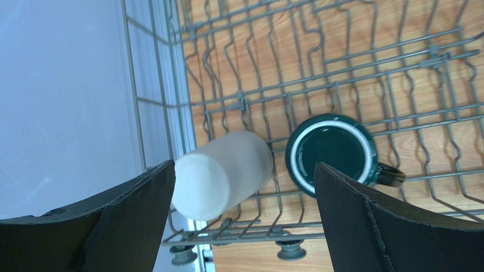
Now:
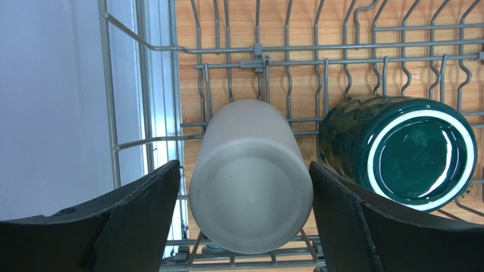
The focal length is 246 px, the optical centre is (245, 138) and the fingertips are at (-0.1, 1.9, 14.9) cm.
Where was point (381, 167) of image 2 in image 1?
[303, 165]
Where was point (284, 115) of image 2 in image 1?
[264, 137]
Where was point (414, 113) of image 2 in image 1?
[315, 125]
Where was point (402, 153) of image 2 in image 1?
[317, 154]
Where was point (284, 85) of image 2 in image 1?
[263, 115]
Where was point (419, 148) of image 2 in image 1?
[327, 149]
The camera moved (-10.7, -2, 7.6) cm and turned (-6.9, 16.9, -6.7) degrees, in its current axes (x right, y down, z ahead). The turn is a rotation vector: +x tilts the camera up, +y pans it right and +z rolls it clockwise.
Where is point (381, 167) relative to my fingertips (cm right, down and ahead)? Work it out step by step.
Match in image 1: (303, 165)
Lens distortion: small
Corrected for the turn = (303, 165) rotated by (6.9, -16.9, 6.7) degrees = (228, 137)
Disparity in x = 228 - 381 = -153 px
Pixels from centre = 228 - 245 = -17 px
Depth = (focal length × move right - pixels from centre × move ahead) / disparity = (246 × (-10.7) - (-17) × 7.6) / (-153) = (-2632.2 - (-129.2)) / (-153) = -2503 / (-153) = 16.4 cm
Right of the camera = (x - centre x) × depth / focal length = (381 - 245) × 16.4 / 246 = 9.1 cm
Down from the camera = (y - centre y) × depth / focal length = (167 - 138) × 16.4 / 246 = 1.9 cm
Offset = (right, down, depth) - fingertips = (9.1, 1.9, 16.4) - (-0.1, 1.9, 14.9) = (9.2, 0.0, 1.5) cm
Between the fingers? no
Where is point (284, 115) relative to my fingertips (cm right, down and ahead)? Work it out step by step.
Match in image 1: (264, 137)
Lens distortion: small
Corrected for the turn = (264, 137) rotated by (6.9, -16.9, 6.7) degrees = (192, 105)
Disparity in x = 192 - 284 = -92 px
Pixels from centre = 192 - 245 = -53 px
Depth = (focal length × move right - pixels from centre × move ahead) / disparity = (246 × (-10.7) - (-53) × 7.6) / (-92) = (-2632.2 - (-402.8)) / (-92) = -2229.4 / (-92) = 24.2 cm
Right of the camera = (x - centre x) × depth / focal length = (284 - 245) × 24.2 / 246 = 3.8 cm
Down from the camera = (y - centre y) × depth / focal length = (115 - 138) × 24.2 / 246 = -2.3 cm
Offset = (right, down, depth) - fingertips = (3.8, -2.3, 24.2) - (-0.1, 1.9, 14.9) = (3.9, -4.2, 9.3) cm
Between the fingers? no
